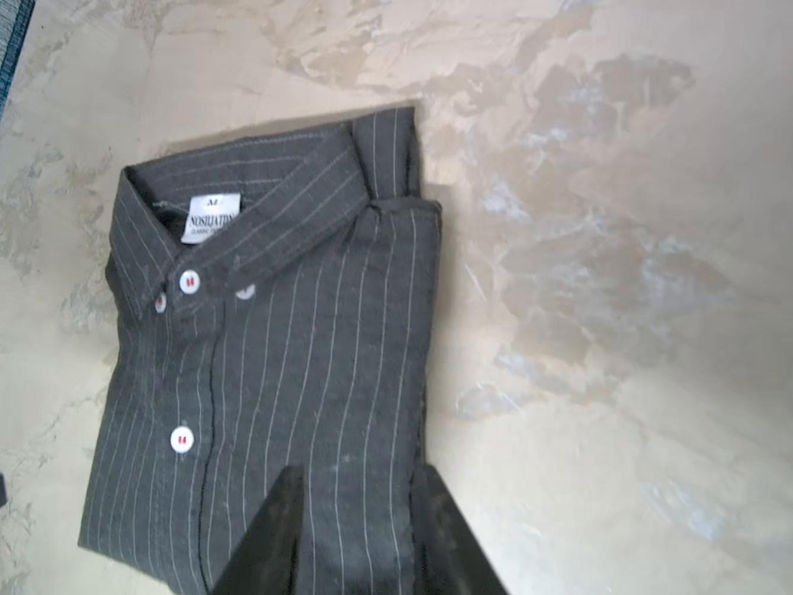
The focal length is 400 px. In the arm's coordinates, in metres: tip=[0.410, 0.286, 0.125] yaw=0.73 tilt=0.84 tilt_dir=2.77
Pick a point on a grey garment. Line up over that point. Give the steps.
Grey garment: at (288, 373)
Where the gripper would land: (455, 437)
Offset right in the image: about -0.068 m
Offset up in the image: about 0.027 m
Image right, in the arm's axes = (cos(yaw), sin(yaw)) = (cos(0.73), sin(0.73)) = (0.745, 0.667)
Image up, in the arm's axes = (-sin(yaw), cos(yaw)) = (-0.667, 0.745)
Move = offset right * image right + offset up * image up = -0.068 * (0.745, 0.667) + 0.027 * (-0.667, 0.745) = (-0.069, -0.025) m
Target = tip + move = (0.410, 0.286) + (-0.069, -0.025) = (0.341, 0.261) m
Length of the move = sqrt((-0.069)^2 + (-0.025)^2) = 0.073 m
Lined up to begin with (within 0.02 m)? 0.073 >= 0.02, so no
